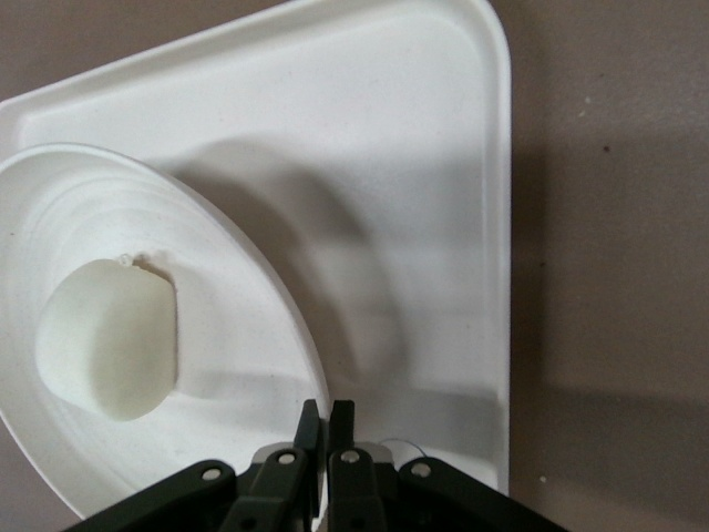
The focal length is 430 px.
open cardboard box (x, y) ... not found
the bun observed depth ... 0.160m
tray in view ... yes
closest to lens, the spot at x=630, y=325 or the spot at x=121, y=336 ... the spot at x=630, y=325
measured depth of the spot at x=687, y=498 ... 0.123m
